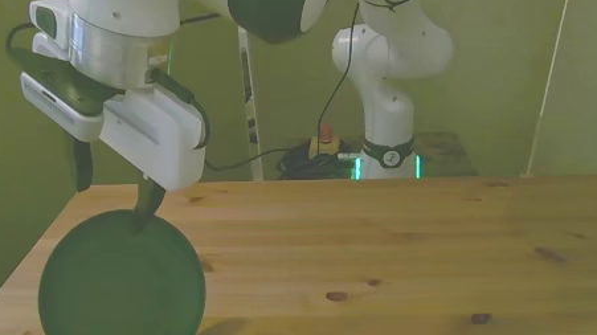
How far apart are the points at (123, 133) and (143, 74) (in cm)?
6.6
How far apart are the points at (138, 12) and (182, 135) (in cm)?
9.9
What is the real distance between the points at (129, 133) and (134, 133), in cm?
0.8
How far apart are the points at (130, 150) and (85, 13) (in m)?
0.124
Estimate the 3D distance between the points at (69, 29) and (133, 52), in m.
0.055
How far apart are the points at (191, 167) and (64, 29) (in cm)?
14.9
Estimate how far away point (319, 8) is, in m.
0.449
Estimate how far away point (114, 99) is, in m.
0.463
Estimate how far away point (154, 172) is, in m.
0.470
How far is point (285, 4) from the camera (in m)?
0.417
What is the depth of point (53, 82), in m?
0.500
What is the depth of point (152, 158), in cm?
46.2
